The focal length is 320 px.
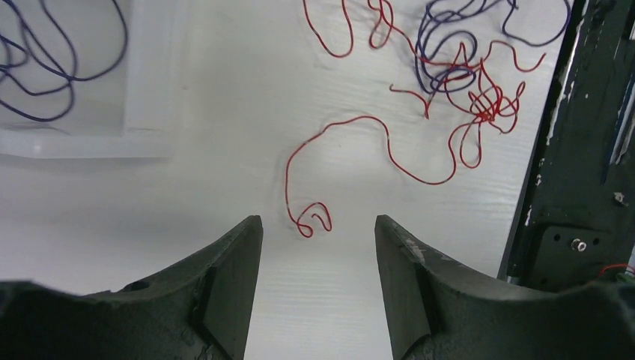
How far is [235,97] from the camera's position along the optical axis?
21.7 centimetres

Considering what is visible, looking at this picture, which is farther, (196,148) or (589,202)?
(589,202)

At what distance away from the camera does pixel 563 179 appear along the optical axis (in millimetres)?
268

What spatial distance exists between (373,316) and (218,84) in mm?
215

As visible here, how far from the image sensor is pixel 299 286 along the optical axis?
25.2 centimetres

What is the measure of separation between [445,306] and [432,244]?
0.209m

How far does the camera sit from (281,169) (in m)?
0.232

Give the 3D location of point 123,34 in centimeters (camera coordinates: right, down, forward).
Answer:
(-12.3, -9.1, 19.8)

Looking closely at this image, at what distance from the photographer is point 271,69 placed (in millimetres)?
217

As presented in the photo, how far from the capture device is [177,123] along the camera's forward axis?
8.46 inches

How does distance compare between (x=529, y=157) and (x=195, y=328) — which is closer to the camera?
(x=195, y=328)

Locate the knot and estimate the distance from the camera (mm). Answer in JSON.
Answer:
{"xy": [464, 75], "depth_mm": 239}

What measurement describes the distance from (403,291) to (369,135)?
15.4 cm

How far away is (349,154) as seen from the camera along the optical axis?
9.34 inches

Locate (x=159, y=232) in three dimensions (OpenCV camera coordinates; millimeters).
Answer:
(-115, 36, 227)

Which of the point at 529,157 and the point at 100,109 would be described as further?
the point at 529,157

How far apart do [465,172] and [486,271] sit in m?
0.092

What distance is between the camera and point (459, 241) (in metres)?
0.267
